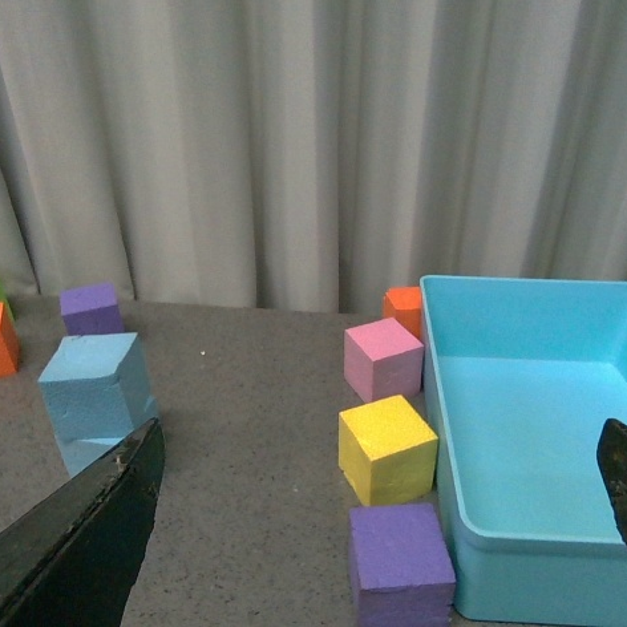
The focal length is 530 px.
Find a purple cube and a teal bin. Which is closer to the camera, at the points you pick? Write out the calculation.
Purple cube: at (401, 570), depth ≈ 31.4 cm
Teal bin: at (534, 360), depth ≈ 61.1 cm
Depths: 31.4 < 61.1
Closer: purple cube
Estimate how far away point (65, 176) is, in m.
0.621
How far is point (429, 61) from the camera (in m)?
0.552
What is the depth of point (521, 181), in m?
0.613
